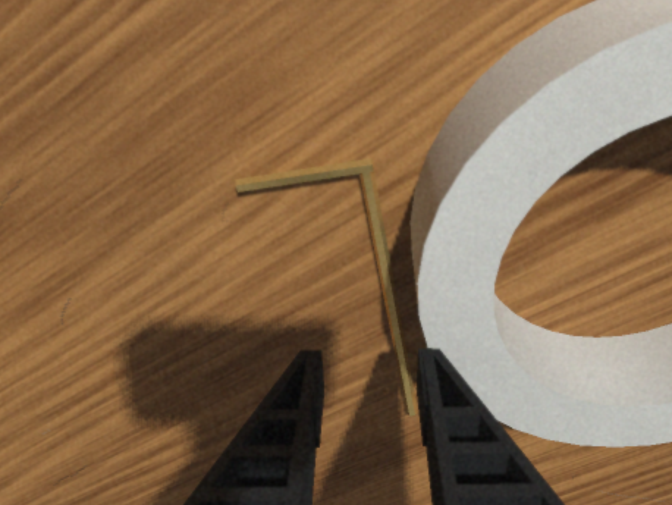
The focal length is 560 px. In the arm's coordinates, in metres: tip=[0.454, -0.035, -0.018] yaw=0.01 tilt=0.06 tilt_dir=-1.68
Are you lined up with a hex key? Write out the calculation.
Hex key: pixel (377, 242)
Where the gripper would land: (369, 295)
Error right in the image: about 0.002 m
Error up in the image: about 0.019 m
Image right, in the arm's axes = (cos(yaw), sin(yaw)) = (cos(0.01), sin(0.01)) = (1.000, 0.010)
Image up, in the arm's axes = (-sin(yaw), cos(yaw)) = (-0.010, 1.000)
Move = error right * image right + error up * image up = 0.002 * (1.000, 0.010) + 0.019 * (-0.010, 1.000) = (0.002, 0.019) m
Target = tip + move = (0.454, -0.035) + (0.002, 0.019) = (0.456, -0.016) m
Length of the move = sqrt(0.002^2 + 0.019^2) = 0.019 m
Lined up (within 0.02 m)? 0.019 < 0.02, so yes
